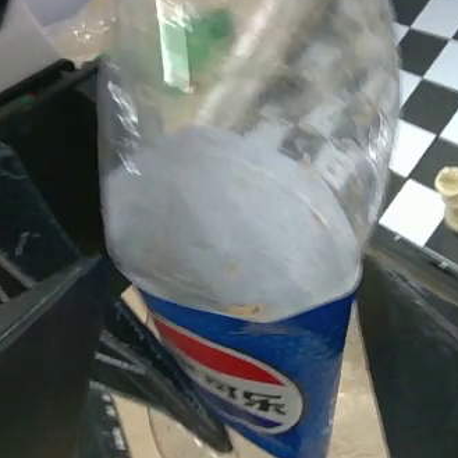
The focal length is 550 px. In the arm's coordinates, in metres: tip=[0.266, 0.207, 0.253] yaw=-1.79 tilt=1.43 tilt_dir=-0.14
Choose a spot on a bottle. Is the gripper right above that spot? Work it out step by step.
Bottle: at (251, 98)
Going straight down, the gripper lands at: (227, 266)
Gap right in the image ≈ 0.036 m
Gap up in the image ≈ 0.003 m
Image right, in the arm's axes = (cos(yaw), sin(yaw)) = (cos(-1.79), sin(-1.79)) = (-0.217, -0.976)
Image up, in the arm's axes = (-sin(yaw), cos(yaw)) = (0.976, -0.217)
Move = gap right · image right + gap up · image up = 0.036 · (-0.217, -0.976) + 0.003 · (0.976, -0.217) = (-0.005, -0.036) m
New position = tip + move = (0.266, 0.207) + (-0.005, -0.036) = (0.261, 0.171) m
Distance to move = √((-0.005)² + (-0.036)²) = 0.036 m
Lined up (within 0.02 m)? 0.036 ≥ 0.02, so no
